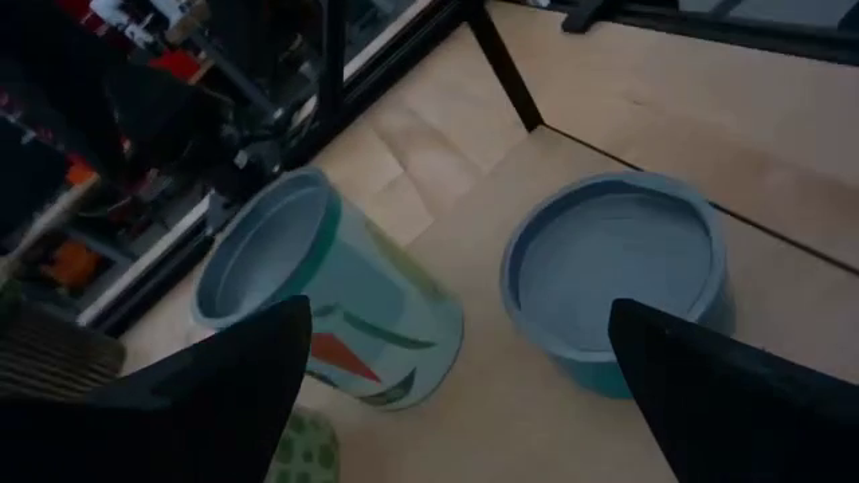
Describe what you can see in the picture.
Between two dark gripper fingers, a tall patterned container and a shorter round teal one sit on a light wooden surface, with a dark, cluttered area in the background.
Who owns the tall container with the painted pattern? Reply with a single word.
Unknown
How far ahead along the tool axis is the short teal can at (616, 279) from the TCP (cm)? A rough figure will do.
3
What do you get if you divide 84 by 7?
Dividing 84 by 7 gives 12.
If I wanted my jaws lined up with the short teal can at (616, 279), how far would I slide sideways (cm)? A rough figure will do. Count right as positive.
+5
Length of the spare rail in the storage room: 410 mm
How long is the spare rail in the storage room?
It's 410 mm long.
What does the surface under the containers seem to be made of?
It seems to be made of wood.
